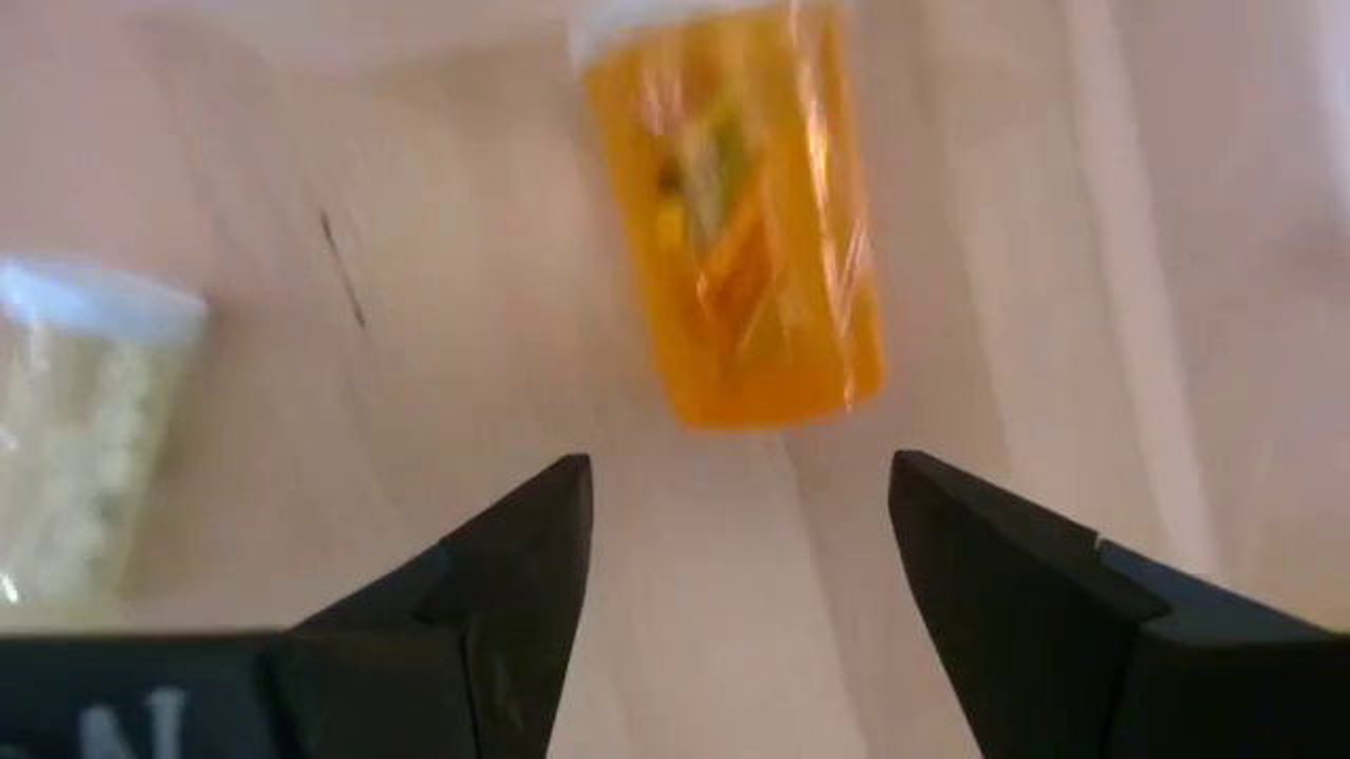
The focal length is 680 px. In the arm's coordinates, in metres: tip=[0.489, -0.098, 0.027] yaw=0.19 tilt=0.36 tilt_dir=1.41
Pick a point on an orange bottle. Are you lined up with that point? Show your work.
Orange bottle: pixel (735, 222)
Going straight down, the gripper lands at: (706, 468)
Gap right in the picture ≈ -0.001 m
Gap up in the picture ≈ 0.042 m
Picture right, in the arm's axes = (cos(yaw), sin(yaw)) = (cos(0.19), sin(0.19)) = (0.982, 0.189)
Picture up, in the arm's axes = (-sin(yaw), cos(yaw)) = (-0.189, 0.982)
Move = gap right × picture right + gap up × picture up = -0.001 × (0.982, 0.189) + 0.042 × (-0.189, 0.982) = (-0.009, 0.041) m
Target = tip + move = (0.489, -0.098) + (-0.009, 0.041) = (0.480, -0.057) m
Length of the move = √((-0.009)² + 0.041²) = 0.042 m
Lined up (within 0.02 m)? 0.042 ≥ 0.02, so no
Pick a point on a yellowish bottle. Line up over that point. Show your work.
Yellowish bottle: pixel (76, 422)
Going straight down, the gripper lands at: (706, 468)
Gap right in the picture ≈ -0.111 m
Gap up in the picture ≈ 0.011 m
Picture right, in the arm's axes = (cos(yaw), sin(yaw)) = (cos(0.19), sin(0.19)) = (0.982, 0.189)
Picture up, in the arm's axes = (-sin(yaw), cos(yaw)) = (-0.189, 0.982)
Move = gap right × picture right + gap up × picture up = -0.111 × (0.982, 0.189) + 0.011 × (-0.189, 0.982) = (-0.111, -0.010) m
Target = tip + move = (0.489, -0.098) + (-0.111, -0.010) = (0.378, -0.108) m
Length of the move = √((-0.111)² + (-0.010)²) = 0.111 m
Lined up already (within 0.02 m)? 0.111 ≥ 0.02, so no
